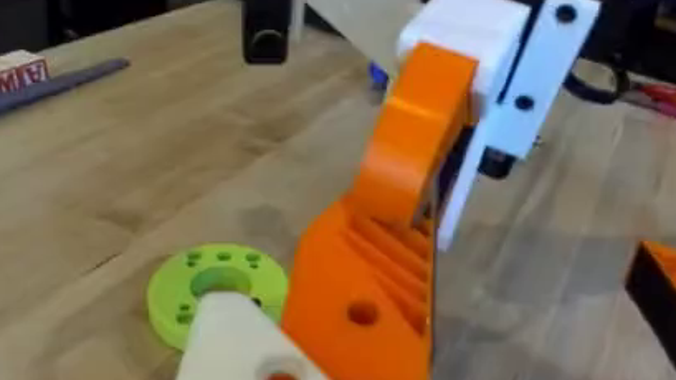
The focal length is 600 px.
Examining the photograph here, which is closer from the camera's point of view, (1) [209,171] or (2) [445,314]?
(2) [445,314]

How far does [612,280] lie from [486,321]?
12.7cm

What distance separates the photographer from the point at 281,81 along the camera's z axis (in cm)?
69.8

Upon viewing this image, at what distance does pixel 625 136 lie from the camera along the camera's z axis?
68.9cm

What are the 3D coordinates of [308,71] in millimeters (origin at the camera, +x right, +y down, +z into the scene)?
(-35, -140, 731)

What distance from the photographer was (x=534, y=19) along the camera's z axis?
219mm

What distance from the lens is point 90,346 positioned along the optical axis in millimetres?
350

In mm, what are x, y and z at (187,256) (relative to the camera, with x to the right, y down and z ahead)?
(-99, 44, 398)

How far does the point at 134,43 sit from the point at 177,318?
18.82 inches

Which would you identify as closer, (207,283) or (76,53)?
(207,283)

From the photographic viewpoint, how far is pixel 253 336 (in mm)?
122

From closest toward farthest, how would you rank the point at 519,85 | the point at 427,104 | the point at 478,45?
the point at 427,104 < the point at 478,45 < the point at 519,85

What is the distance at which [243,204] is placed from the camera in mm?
488

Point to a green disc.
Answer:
(217, 281)

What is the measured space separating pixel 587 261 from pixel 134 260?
0.347 metres

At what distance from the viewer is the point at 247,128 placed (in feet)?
1.955

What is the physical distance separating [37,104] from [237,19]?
1.135ft

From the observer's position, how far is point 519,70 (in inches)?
9.11
